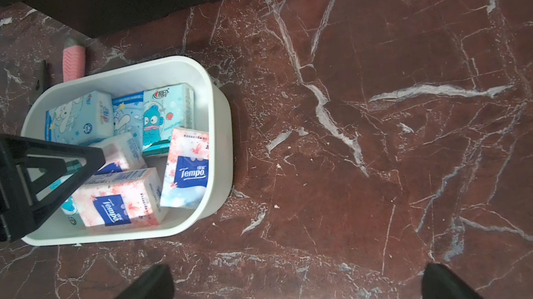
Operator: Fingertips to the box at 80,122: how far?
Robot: 31.6 cm
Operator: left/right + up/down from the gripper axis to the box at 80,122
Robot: left by 24.1 cm, then down by 4.0 cm
